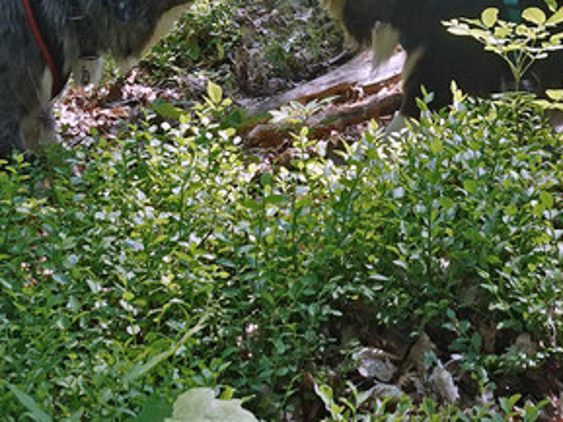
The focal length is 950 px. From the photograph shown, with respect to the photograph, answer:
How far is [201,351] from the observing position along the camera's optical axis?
3.46m

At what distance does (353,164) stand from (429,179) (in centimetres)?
37

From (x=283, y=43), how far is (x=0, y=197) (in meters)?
3.53

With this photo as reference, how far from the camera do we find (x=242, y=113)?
19.0 ft

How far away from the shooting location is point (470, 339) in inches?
136

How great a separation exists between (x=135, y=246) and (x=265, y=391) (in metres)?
0.74

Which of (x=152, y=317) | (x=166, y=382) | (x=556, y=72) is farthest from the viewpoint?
(x=556, y=72)

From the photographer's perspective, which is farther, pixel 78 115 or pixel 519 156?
pixel 78 115

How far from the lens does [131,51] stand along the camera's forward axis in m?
5.80

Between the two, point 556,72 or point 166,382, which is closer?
point 166,382

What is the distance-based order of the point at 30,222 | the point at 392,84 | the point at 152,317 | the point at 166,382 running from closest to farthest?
the point at 166,382 < the point at 152,317 < the point at 30,222 < the point at 392,84

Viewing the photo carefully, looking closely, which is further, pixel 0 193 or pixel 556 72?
pixel 556 72

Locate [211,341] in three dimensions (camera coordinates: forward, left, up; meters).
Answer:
(3.45, 0.25, -0.47)

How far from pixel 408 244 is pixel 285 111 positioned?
1.37 m

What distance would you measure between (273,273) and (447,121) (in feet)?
3.75

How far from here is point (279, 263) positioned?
3.59m

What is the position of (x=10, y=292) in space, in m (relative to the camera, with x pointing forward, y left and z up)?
(3.26, 0.94, -0.28)

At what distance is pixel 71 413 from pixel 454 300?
1.61m

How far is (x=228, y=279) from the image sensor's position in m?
3.71

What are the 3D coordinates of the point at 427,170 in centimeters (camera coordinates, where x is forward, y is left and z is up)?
(380, -58, 17)

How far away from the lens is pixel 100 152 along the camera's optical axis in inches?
167

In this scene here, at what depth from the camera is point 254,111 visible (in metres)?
6.23

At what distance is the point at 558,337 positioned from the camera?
3576 mm
